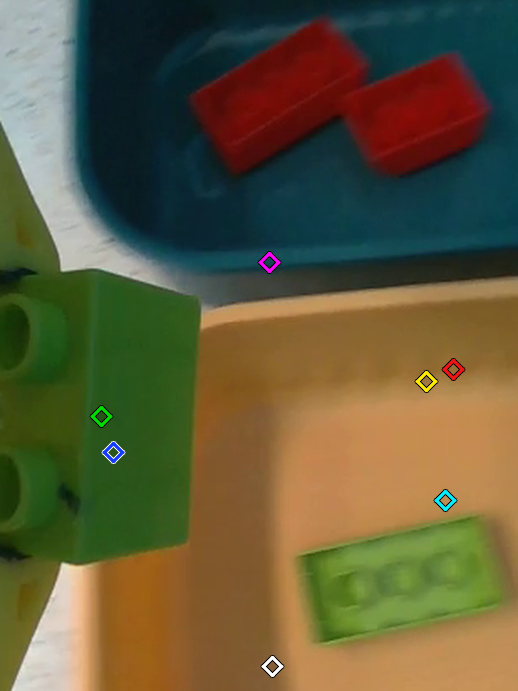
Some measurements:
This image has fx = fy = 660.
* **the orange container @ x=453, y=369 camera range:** 23.7 cm.
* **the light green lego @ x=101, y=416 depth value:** 7.3 cm.
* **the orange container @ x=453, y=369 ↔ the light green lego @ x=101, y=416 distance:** 18.6 cm.
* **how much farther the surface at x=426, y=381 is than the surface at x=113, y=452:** 16.7 cm.
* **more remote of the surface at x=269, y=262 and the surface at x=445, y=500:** The surface at x=445, y=500.
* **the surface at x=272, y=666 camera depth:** 21.7 cm.
